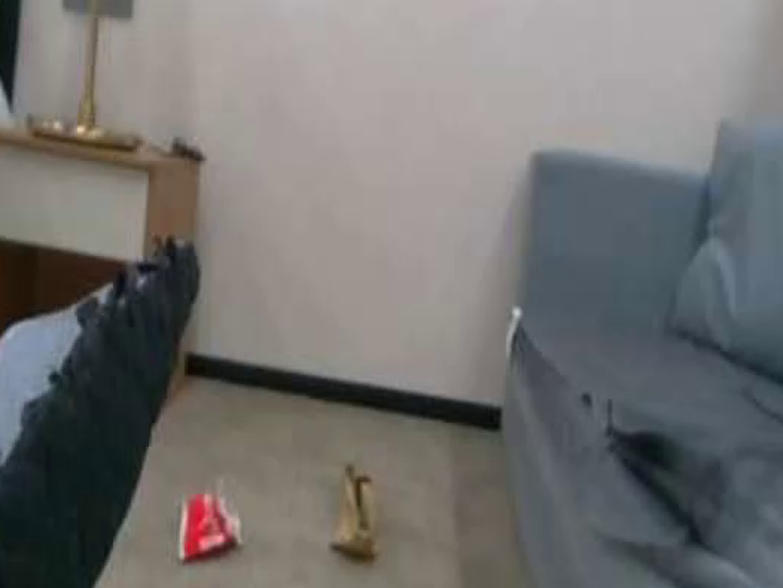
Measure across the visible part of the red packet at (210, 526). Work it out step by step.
Physical size ~ 10.2 cm
Edge pixels: (179, 526), (238, 526)
Size in the image = 238 - 179 = 59 px
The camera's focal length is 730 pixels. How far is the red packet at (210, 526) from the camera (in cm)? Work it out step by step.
Depth = focal length * physical size / size in the image = 730 * 10.2 / 59 = 126.2 cm
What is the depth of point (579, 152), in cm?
180.5
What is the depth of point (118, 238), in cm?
149.6
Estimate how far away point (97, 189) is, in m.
1.48
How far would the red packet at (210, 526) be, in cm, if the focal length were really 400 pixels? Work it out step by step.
Depth = focal length * physical size / size in the image = 400 * 10.2 / 59 = 69.2 cm
